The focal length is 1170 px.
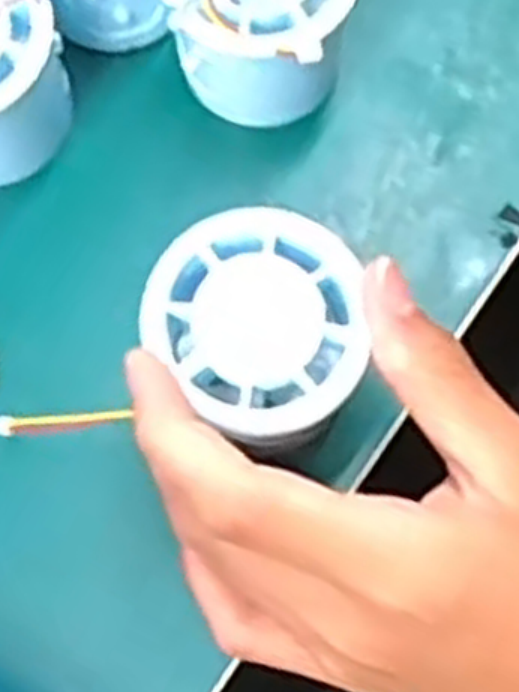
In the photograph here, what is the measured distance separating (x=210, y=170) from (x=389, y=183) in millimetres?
55

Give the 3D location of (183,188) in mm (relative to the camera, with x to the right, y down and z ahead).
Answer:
(-24, -49, 362)

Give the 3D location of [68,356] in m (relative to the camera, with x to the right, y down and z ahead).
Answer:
(-0.057, 0.003, 0.346)

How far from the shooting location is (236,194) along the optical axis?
362mm

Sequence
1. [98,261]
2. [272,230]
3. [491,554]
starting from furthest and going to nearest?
[98,261] > [272,230] > [491,554]

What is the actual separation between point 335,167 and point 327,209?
1.4 centimetres

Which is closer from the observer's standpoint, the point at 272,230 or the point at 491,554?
the point at 491,554

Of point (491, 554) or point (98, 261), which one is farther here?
point (98, 261)

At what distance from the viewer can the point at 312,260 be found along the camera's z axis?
0.992ft

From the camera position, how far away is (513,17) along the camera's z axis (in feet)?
1.232

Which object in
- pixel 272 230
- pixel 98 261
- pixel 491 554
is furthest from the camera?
pixel 98 261

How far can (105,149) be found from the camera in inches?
14.49

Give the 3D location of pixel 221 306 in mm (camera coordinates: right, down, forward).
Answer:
(-10, -10, 296)

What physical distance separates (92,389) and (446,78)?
148 millimetres

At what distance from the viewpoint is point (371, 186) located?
0.362m

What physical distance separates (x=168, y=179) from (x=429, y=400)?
123 mm

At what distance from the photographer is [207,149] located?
0.365 m

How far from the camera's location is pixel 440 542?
265mm

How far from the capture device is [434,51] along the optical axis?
37.3cm

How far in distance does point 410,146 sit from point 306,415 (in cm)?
11.6

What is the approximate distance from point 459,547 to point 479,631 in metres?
0.019

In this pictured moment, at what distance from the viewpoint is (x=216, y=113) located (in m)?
0.368
